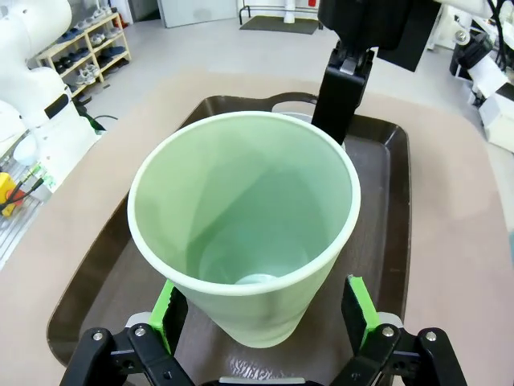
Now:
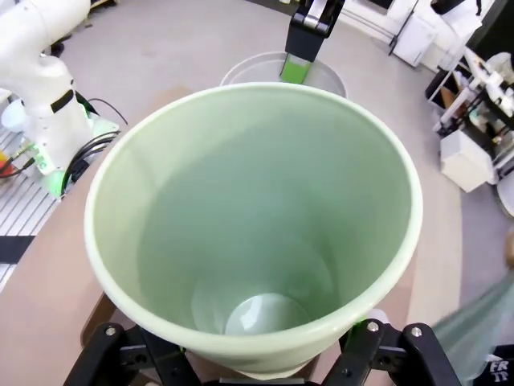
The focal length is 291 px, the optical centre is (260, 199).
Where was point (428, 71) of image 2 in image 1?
[445, 49]
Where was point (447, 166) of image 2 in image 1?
[492, 133]
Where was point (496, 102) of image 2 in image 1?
out of view
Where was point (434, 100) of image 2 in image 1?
[460, 75]
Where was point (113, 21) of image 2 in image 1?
[129, 76]
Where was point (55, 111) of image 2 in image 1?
[50, 117]
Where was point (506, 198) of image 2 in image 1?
out of view
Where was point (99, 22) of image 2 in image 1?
[115, 81]
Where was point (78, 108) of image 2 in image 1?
[81, 120]
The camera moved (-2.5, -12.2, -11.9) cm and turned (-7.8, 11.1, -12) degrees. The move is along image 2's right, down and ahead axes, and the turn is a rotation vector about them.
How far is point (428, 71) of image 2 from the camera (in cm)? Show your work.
In image 1: (445, 49)
Lens distortion: too large to triangulate
Depth ~ 300.9 cm
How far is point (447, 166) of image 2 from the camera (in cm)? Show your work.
In image 1: (492, 133)
Lens distortion: too large to triangulate
Depth ~ 189.8 cm
